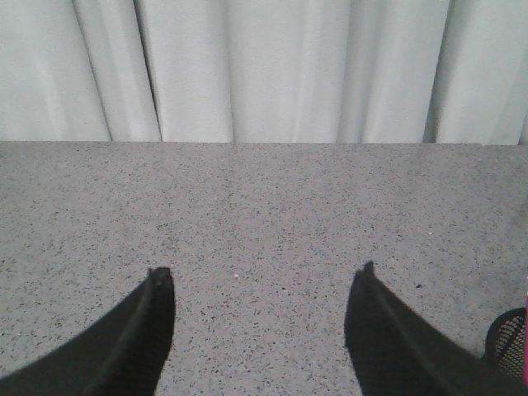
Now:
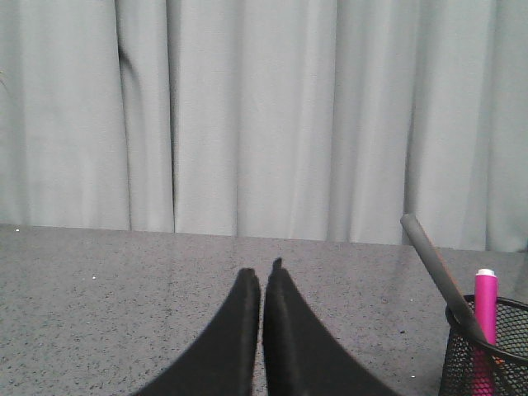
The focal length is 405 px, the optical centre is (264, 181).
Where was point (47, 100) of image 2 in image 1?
out of view
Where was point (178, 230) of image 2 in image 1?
[165, 138]
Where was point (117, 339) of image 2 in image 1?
hidden
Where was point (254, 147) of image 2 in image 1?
[248, 32]
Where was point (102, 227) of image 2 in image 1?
[78, 139]
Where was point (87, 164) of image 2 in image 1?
[40, 68]
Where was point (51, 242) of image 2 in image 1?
[21, 167]
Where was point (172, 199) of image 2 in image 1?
[152, 104]
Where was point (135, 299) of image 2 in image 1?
[121, 255]
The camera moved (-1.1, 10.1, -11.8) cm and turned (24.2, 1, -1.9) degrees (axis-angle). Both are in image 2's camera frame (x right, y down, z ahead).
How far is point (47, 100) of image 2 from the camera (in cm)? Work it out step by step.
Match in image 1: out of view, so can't triangulate
Estimated depth ≈ 63.9 cm
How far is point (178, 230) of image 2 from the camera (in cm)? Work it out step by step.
Match in image 1: (165, 138)
Lens distortion: small
With the camera's turn undone = (165, 138) rotated by (-24.2, -1, 1.9) degrees = (151, 310)
Disparity in y = 310 - 230 = 80 px
Pixels from centre = 310 - 181 = 129 px
Depth = (focal length × move down - pixels from centre × move ahead) / disparity = (405 × 10.1 - 129 × (-11.8)) / 80 = (4090.5 - (-1522.2)) / 80 = 5612.7 / 80 = 70.2 cm
